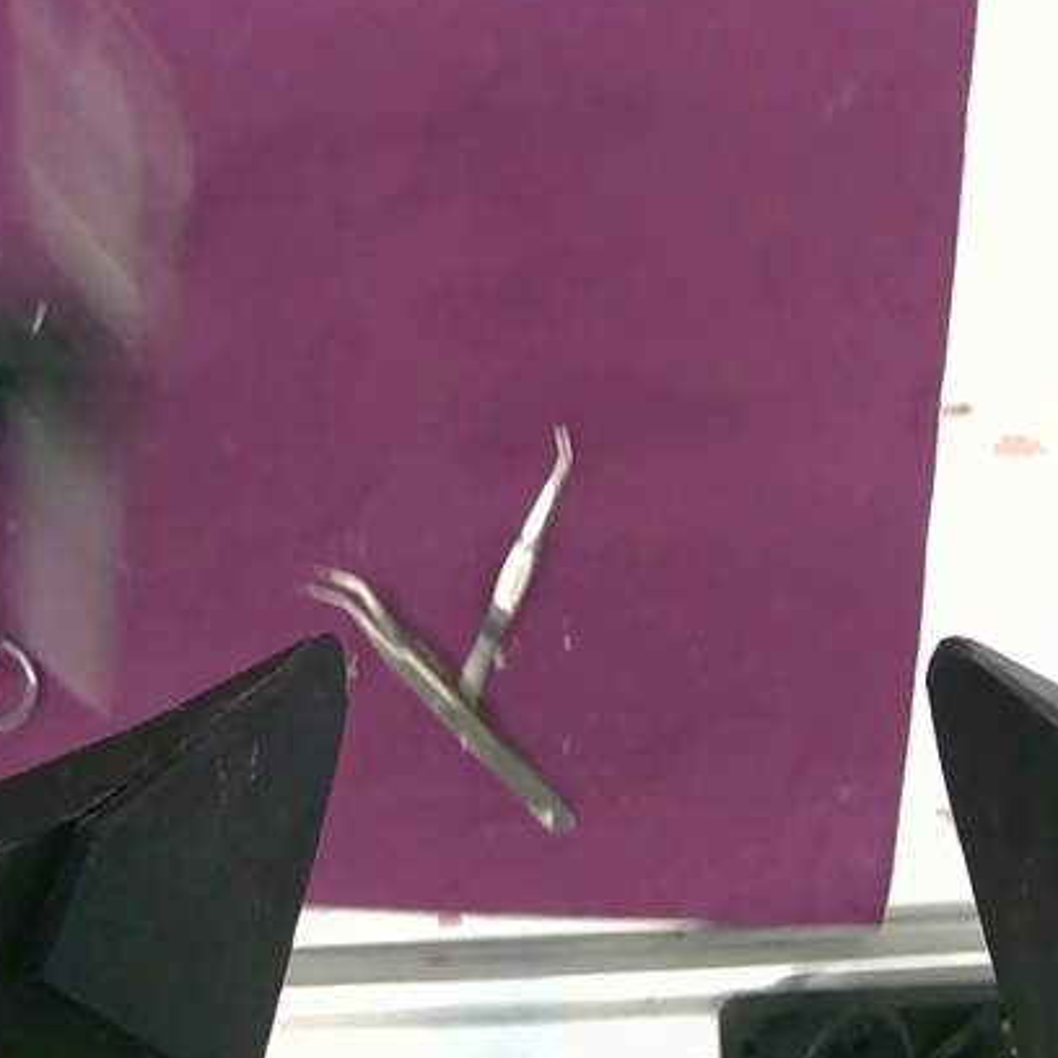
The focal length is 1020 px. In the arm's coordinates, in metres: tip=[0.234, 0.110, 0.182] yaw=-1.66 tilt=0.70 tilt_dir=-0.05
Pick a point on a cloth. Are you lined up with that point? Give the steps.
Cloth: pixel (592, 169)
Going straight down, the gripper lands at: (659, 502)
Error right in the picture ≈ -0.019 m
Error up in the picture ≈ 0.099 m
Picture right, in the arm's axes = (cos(yaw), sin(yaw)) = (cos(-1.66), sin(-1.66)) = (-0.089, -0.996)
Picture up, in the arm's axes = (-sin(yaw), cos(yaw)) = (0.996, -0.089)
Move = error right · picture right + error up · picture up = -0.019 · (-0.089, -0.996) + 0.099 · (0.996, -0.089) = (0.100, 0.010) m
Goal = tip + move = (0.234, 0.110) + (0.100, 0.010) = (0.334, 0.120) m
Distance to move = √(0.100² + 0.010²) = 0.100 m
Lined up (within 0.02 m)? 0.100 ≥ 0.02, so no
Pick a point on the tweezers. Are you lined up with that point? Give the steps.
Tweezers: pixel (340, 589)
Going straight down, the gripper lands at: (659, 502)
Error right in the picture ≈ -0.101 m
Error up in the picture ≈ -0.028 m
Picture right, in the arm's axes = (cos(yaw), sin(yaw)) = (cos(-1.66), sin(-1.66)) = (-0.089, -0.996)
Picture up, in the arm's axes = (-sin(yaw), cos(yaw)) = (0.996, -0.089)
Move = error right · picture right + error up · picture up = -0.101 · (-0.089, -0.996) + (-0.028) · (0.996, -0.089) = (-0.019, 0.103) m
Goal = tip + move = (0.234, 0.110) + (-0.019, 0.103) = (0.215, 0.213) m
Distance to move = √((-0.019)² + 0.103²) = 0.105 m
Lined up (within 0.02 m)? 0.105 ≥ 0.02, so no
